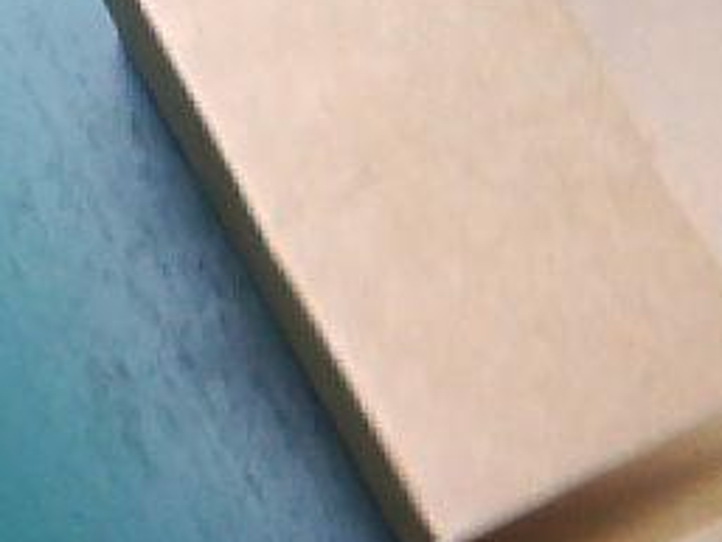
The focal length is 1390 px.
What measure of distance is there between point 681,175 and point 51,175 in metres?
0.174

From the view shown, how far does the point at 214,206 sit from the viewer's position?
382mm

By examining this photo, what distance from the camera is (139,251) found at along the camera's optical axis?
386 mm

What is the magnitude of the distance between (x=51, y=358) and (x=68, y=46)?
0.093 metres

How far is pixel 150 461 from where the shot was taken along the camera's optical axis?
0.369m

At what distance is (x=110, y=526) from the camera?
36.4cm

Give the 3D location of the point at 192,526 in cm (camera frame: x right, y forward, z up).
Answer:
(-4.5, 36.5, -6.8)

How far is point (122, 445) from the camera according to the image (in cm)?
37.0

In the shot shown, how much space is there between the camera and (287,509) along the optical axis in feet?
1.206

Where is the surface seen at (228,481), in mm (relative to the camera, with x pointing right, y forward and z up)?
(-35, 369, -57)

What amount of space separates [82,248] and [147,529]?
8.1cm

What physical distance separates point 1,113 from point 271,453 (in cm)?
12.6

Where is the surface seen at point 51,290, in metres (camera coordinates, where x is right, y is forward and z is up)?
(-0.086, 0.381, -0.005)

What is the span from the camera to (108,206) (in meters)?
0.389

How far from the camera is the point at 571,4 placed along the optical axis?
0.408m

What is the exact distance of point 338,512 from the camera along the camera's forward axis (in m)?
0.368
